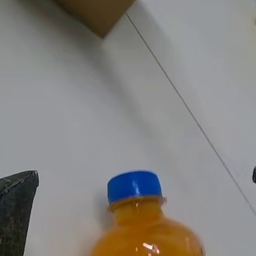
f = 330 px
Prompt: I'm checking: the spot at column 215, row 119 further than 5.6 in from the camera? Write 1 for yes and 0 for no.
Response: 1

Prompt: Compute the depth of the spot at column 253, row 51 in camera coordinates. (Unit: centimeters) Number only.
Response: 47.7

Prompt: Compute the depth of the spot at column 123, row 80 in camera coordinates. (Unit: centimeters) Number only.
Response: 25.9

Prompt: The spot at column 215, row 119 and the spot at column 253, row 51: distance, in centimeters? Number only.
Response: 21.1

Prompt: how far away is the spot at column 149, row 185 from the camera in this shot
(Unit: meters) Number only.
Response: 0.159

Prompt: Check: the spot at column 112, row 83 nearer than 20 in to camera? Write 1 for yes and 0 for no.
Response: 1

